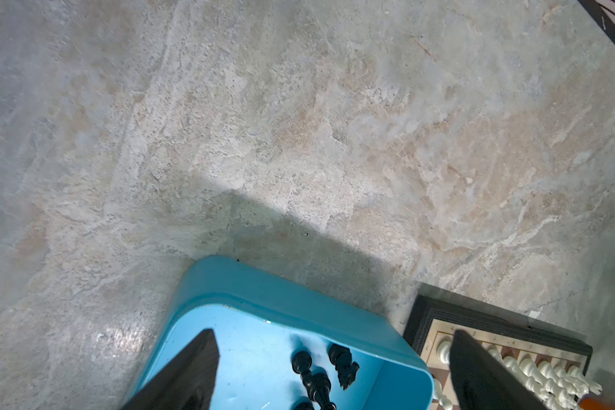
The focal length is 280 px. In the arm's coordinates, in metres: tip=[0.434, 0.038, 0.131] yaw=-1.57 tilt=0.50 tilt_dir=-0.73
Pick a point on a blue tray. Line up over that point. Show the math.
Blue tray: pixel (267, 317)
Spot straight below the gripper: (273, 238)
Offset right in the image ≈ -0.012 m
Offset up in the image ≈ -0.023 m
Image right, in the arm's axes = (cos(yaw), sin(yaw)) = (cos(-1.57), sin(-1.57)) = (0.001, -1.000)
Image up, in the arm's axes = (-sin(yaw), cos(yaw)) = (1.000, 0.001)
Move = offset right × image right + offset up × image up = -0.012 × (0.001, -1.000) + (-0.023) × (1.000, 0.001) = (-0.023, 0.012) m
Goal = tip + move = (0.434, 0.038) + (-0.023, 0.012) = (0.411, 0.050) m
Length of the move = √((-0.023)² + 0.012²) = 0.026 m
Lined up already (within 0.02 m)? 0.026 ≥ 0.02, so no
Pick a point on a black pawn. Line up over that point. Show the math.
Black pawn: pixel (340, 356)
Spot straight below the gripper: (273, 238)
Offset right in the image ≈ 0.049 m
Offset up in the image ≈ -0.091 m
Image right, in the arm's axes = (cos(yaw), sin(yaw)) = (cos(-1.57), sin(-1.57)) = (0.001, -1.000)
Image up, in the arm's axes = (-sin(yaw), cos(yaw)) = (1.000, 0.001)
Move = offset right × image right + offset up × image up = 0.049 × (0.001, -1.000) + (-0.091) × (1.000, 0.001) = (-0.091, -0.049) m
Goal = tip + move = (0.434, 0.038) + (-0.091, -0.049) = (0.343, -0.011) m
Length of the move = √((-0.091)² + (-0.049)²) = 0.103 m
Lined up already (within 0.02 m)? 0.103 ≥ 0.02, so no
